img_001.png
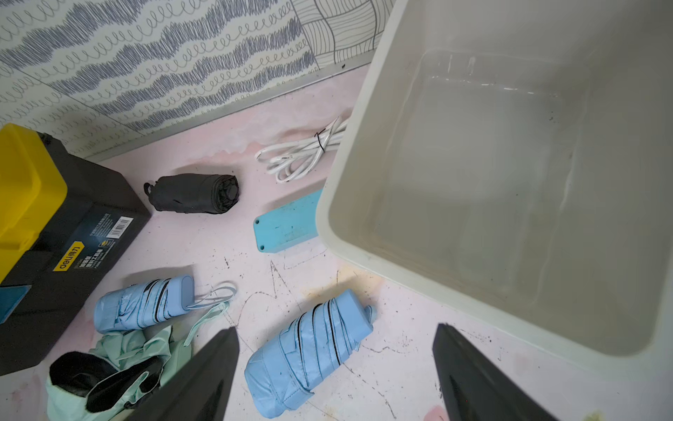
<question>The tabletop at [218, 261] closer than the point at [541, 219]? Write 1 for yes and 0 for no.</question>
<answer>0</answer>
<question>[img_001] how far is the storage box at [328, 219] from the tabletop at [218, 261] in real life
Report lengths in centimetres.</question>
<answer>27.2</answer>
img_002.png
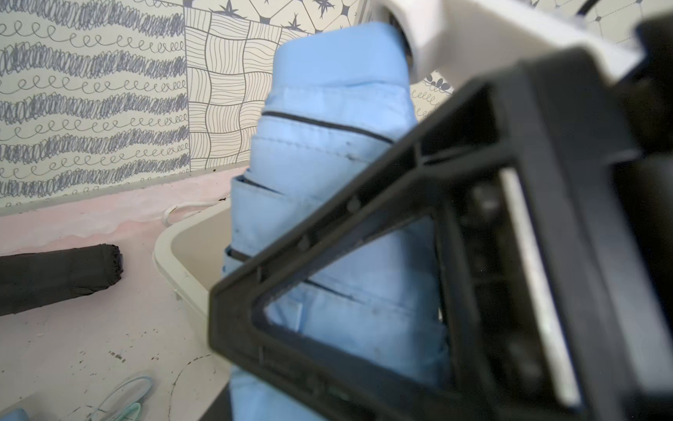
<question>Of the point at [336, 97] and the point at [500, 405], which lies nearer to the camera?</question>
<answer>point at [500, 405]</answer>
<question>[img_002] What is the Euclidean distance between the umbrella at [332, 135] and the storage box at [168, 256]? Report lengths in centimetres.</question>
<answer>20.3</answer>
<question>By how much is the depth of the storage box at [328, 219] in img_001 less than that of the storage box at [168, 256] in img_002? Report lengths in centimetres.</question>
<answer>3.2</answer>
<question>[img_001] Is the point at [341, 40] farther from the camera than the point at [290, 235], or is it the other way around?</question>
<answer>point at [341, 40]</answer>
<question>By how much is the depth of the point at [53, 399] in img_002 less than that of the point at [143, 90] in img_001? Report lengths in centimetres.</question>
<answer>16.1</answer>
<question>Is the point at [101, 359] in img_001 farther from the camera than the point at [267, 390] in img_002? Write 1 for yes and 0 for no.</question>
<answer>1</answer>
